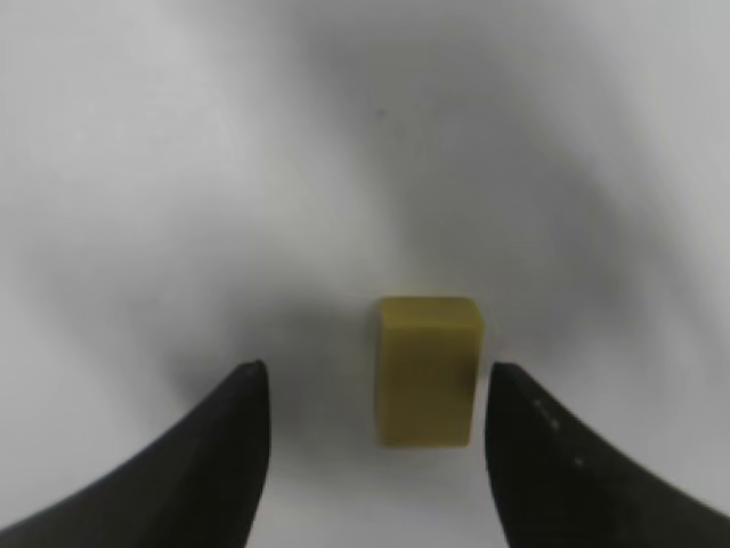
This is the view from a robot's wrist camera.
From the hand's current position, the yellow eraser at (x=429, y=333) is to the right.
